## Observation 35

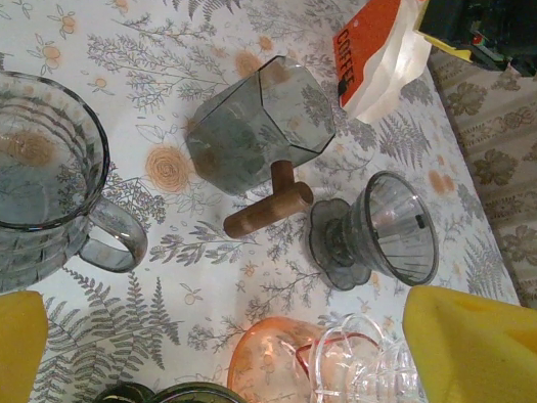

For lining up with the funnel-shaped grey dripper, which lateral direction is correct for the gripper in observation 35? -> Right.
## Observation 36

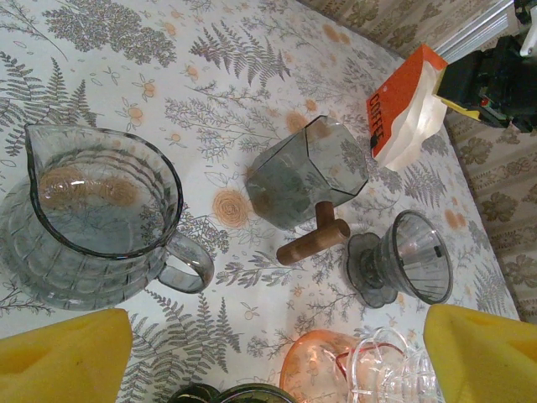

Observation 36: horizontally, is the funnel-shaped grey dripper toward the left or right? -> Right.
